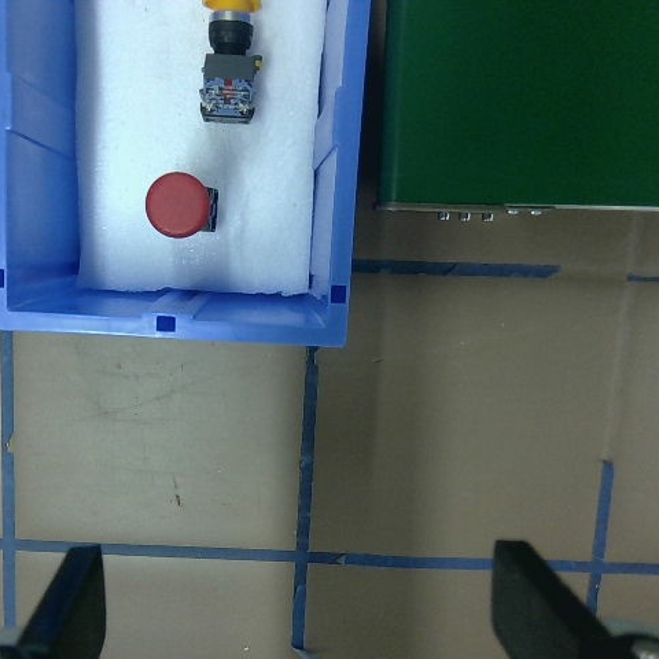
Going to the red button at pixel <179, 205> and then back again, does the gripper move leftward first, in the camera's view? Yes.
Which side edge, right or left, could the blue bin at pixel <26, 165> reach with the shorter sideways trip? Left.
